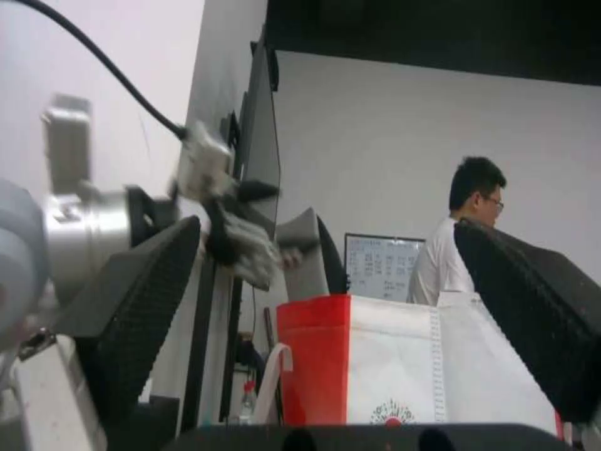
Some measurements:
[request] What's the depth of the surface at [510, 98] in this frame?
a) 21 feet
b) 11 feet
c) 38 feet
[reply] b
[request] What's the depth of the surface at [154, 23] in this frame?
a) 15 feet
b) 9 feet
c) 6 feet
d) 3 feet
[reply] d
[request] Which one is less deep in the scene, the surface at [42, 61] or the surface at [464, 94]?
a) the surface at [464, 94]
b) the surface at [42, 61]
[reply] b
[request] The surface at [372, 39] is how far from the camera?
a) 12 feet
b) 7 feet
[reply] a
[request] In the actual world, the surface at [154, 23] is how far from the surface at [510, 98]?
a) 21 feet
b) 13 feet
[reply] b
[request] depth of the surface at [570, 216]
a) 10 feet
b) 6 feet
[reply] a
